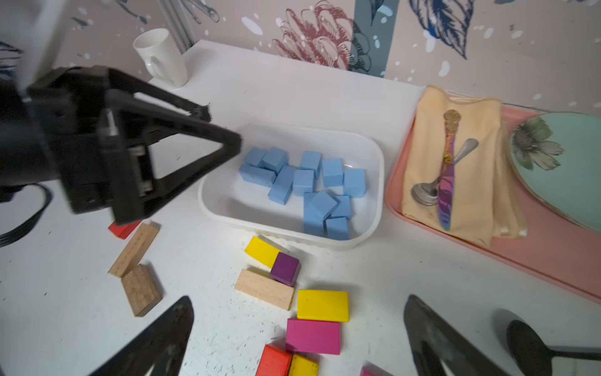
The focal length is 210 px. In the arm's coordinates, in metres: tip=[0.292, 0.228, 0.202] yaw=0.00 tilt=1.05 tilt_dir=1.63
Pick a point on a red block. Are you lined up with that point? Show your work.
Red block: pixel (276, 355)
Going straight down, the gripper lands at: (314, 325)
Error right in the picture ≈ -0.040 m
Error up in the picture ≈ -0.026 m
Picture right, in the arm's axes = (cos(yaw), sin(yaw)) = (cos(0.00), sin(0.00)) = (1.000, 0.000)
Picture up, in the arm's axes = (-sin(yaw), cos(yaw)) = (0.000, 1.000)
Move = error right · picture right + error up · picture up = -0.040 · (1.000, 0.000) + (-0.026) · (0.000, 1.000) = (-0.040, -0.026) m
New position = tip + move = (0.292, 0.228) + (-0.040, -0.026) = (0.252, 0.202) m
Length of the move = √((-0.040)² + (-0.026)²) = 0.048 m
Lined up (within 0.02 m)? 0.048 ≥ 0.02, so no
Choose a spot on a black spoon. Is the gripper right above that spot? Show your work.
Black spoon: pixel (533, 355)
Going straight down, the gripper lands at: (314, 325)
Error right in the picture ≈ 0.218 m
Error up in the picture ≈ -0.023 m
Picture right, in the arm's axes = (cos(yaw), sin(yaw)) = (cos(0.00), sin(0.00)) = (1.000, 0.000)
Picture up, in the arm's axes = (-sin(yaw), cos(yaw)) = (0.000, 1.000)
Move = error right · picture right + error up · picture up = 0.218 · (1.000, 0.000) + (-0.023) · (0.000, 1.000) = (0.218, -0.023) m
New position = tip + move = (0.292, 0.228) + (0.218, -0.023) = (0.510, 0.205) m
Length of the move = √(0.218² + (-0.023)²) = 0.219 m
Lined up (within 0.02 m)? 0.219 ≥ 0.02, so no
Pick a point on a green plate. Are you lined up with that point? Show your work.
Green plate: pixel (543, 162)
Going straight down, the gripper lands at: (314, 325)
Error right in the picture ≈ 0.344 m
Error up in the picture ≈ 0.192 m
Picture right, in the arm's axes = (cos(yaw), sin(yaw)) = (cos(0.00), sin(0.00)) = (1.000, 0.000)
Picture up, in the arm's axes = (-sin(yaw), cos(yaw)) = (0.000, 1.000)
Move = error right · picture right + error up · picture up = 0.344 · (1.000, 0.000) + 0.192 · (0.000, 1.000) = (0.344, 0.192) m
New position = tip + move = (0.292, 0.228) + (0.344, 0.192) = (0.636, 0.420) m
Length of the move = √(0.344² + 0.192²) = 0.394 m
Lined up (within 0.02 m)? 0.394 ≥ 0.02, so no
